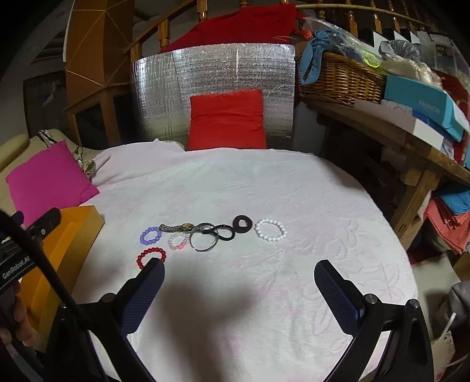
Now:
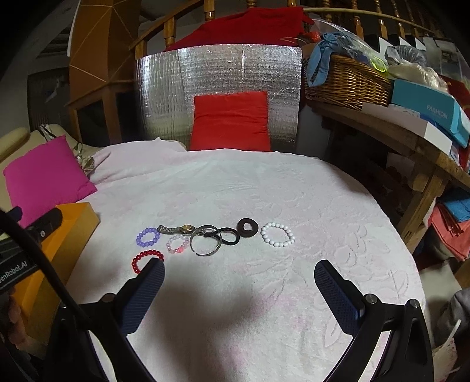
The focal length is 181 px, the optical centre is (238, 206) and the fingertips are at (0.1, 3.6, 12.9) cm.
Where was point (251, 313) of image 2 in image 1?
[246, 303]
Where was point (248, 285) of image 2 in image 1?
[242, 277]
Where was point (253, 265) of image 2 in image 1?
[247, 258]
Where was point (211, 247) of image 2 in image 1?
[210, 243]
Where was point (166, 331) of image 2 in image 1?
[170, 324]
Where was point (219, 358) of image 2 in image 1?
[217, 343]
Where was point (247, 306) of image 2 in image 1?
[242, 296]
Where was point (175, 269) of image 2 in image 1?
[176, 265]
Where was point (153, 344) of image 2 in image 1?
[158, 336]
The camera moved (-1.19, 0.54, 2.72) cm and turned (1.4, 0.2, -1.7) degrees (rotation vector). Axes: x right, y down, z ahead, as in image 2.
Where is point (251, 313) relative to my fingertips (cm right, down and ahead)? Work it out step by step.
In image 1: (246, 303)
Lens distortion: too large to triangulate
Depth ≈ 22.4 cm
Right of the camera ≈ 2.0 cm
Down from the camera ≈ 15.3 cm
From the fingertips = (right, down, depth) - fingertips = (2.0, 15.3, 22.4) - (0.1, 3.6, 12.9) = (1.9, 11.7, 9.5) cm
If I closed now, would that point be between the fingertips? no
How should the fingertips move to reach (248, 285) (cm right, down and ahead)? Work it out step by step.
In image 1: (242, 277)
Lens distortion: small
Corrected for the turn = (242, 277) rotated by (-1.4, -0.2, 1.7) degrees = (239, 282)
Shift in x = 239 - 248 = -9 px, too small to triangulate
Depth ≈ 26.4 cm
Right of the camera ≈ 1.6 cm
Down from the camera ≈ 12.3 cm
From the fingertips = (right, down, depth) - fingertips = (1.6, 12.3, 26.4) - (0.1, 3.6, 12.9) = (1.5, 8.7, 13.5) cm
If I closed now, would that point be between the fingertips? no
